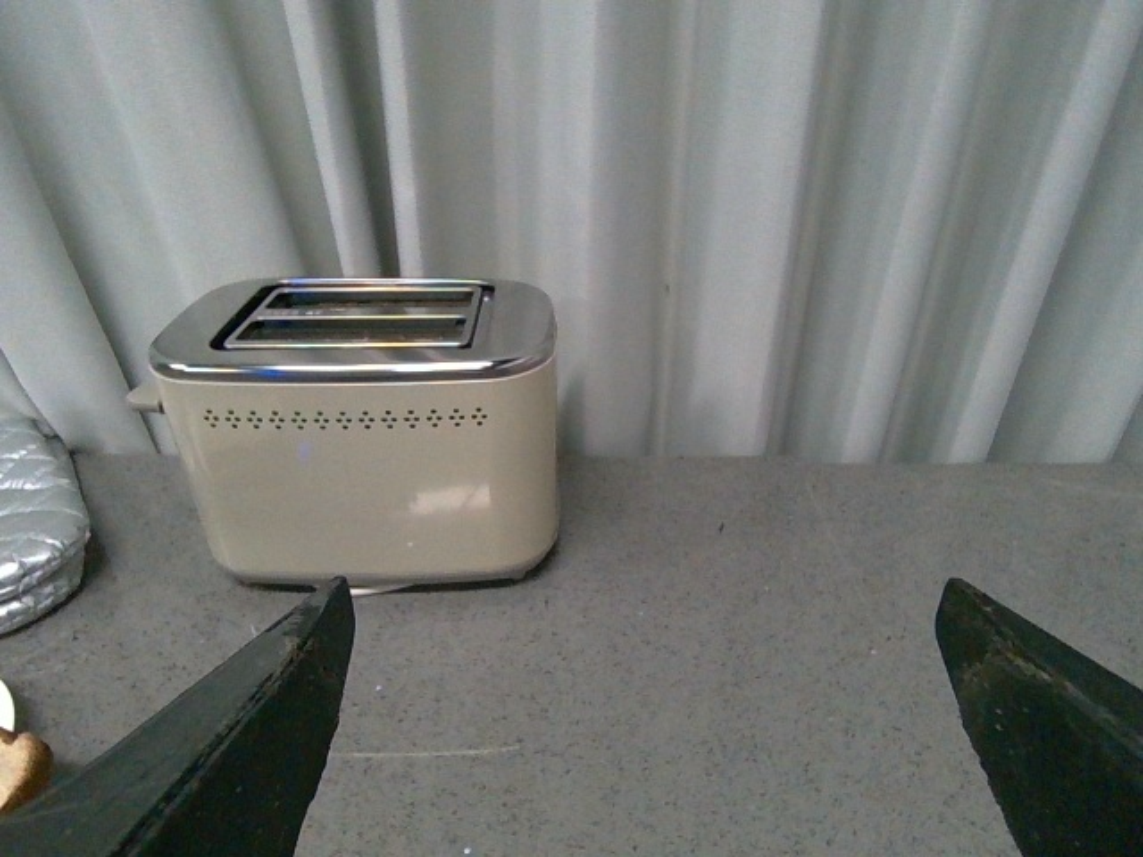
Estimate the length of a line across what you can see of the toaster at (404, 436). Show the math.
Actual size ~ 23.9 cm
Opposite edges: (174, 436), (556, 436)
Apparent size = 556 - 174 = 382 px
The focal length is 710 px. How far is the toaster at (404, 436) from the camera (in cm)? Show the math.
Depth = focal length * actual size / apparent size = 710 * 23.9 / 382 = 44.4 cm
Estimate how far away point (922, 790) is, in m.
0.380
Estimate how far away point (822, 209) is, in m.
0.600
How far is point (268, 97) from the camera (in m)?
0.539
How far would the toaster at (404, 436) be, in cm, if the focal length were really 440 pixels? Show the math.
Depth = focal length * actual size / apparent size = 440 * 23.9 / 382 = 27.5 cm
